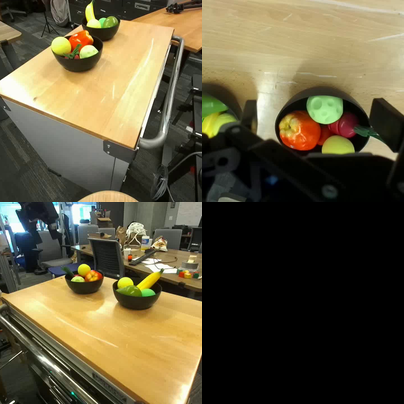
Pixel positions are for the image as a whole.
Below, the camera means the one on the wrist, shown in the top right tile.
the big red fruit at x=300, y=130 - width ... 8 centimeters.
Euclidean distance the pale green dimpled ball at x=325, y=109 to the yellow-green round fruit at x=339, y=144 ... 7 centimeters.
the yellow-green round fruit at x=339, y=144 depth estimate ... 37 centimeters.
